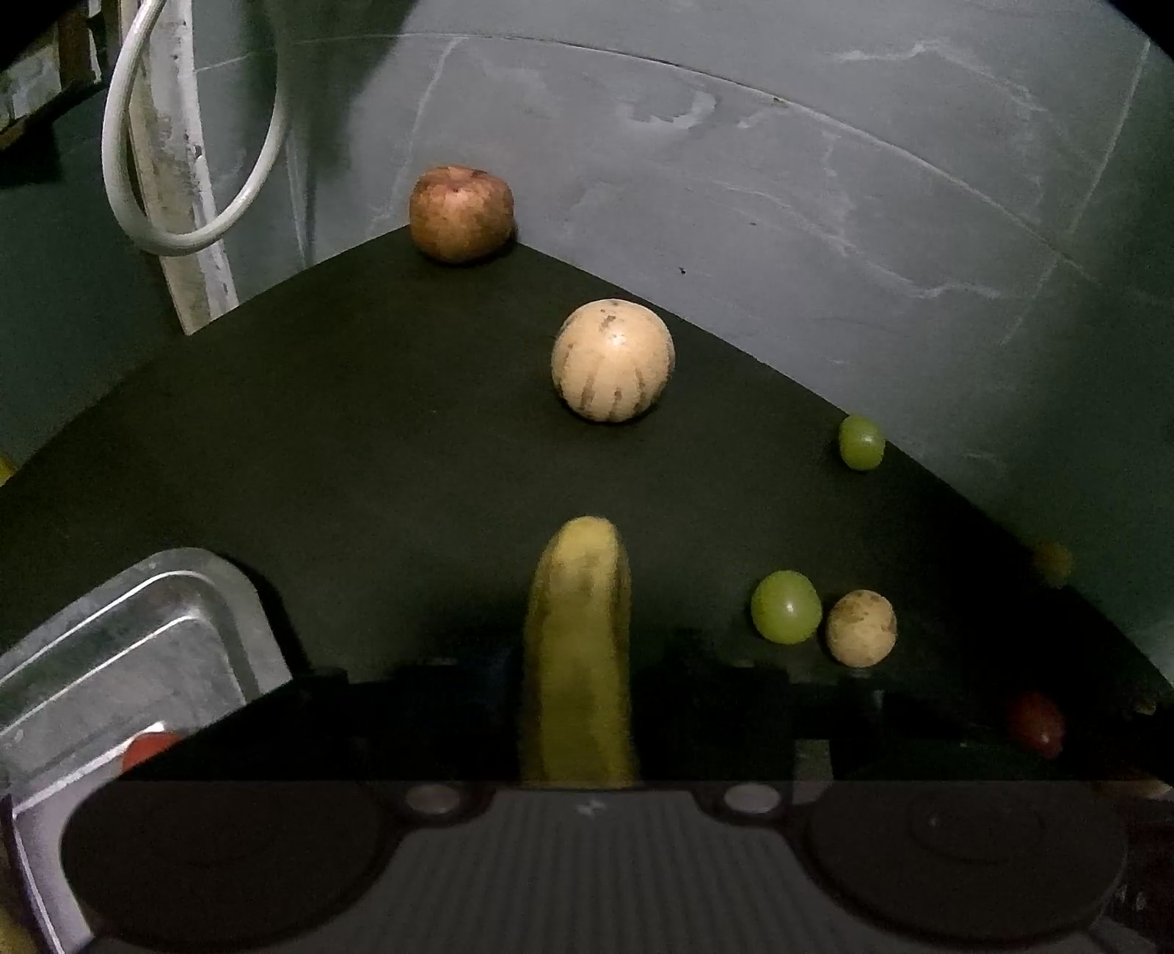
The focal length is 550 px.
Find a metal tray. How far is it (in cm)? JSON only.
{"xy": [140, 654], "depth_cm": 13.7}
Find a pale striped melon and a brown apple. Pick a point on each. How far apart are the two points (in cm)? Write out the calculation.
Pale striped melon: pixel (613, 360), depth ~ 20.6 cm
Brown apple: pixel (461, 213), depth ~ 26.5 cm
Difference in the image plane ~ 13.3 cm
Depth difference = 26.5 - 20.6 = 5.9 cm
Total distance = sqrt(difference in the image plane**2 + depth difference**2) = sqrt(13.3**2 + 5.9**2) = 14.5 cm
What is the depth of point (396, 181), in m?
0.355
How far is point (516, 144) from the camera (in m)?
0.281
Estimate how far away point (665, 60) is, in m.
0.200
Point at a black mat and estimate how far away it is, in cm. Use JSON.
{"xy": [331, 441], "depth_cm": 20.8}
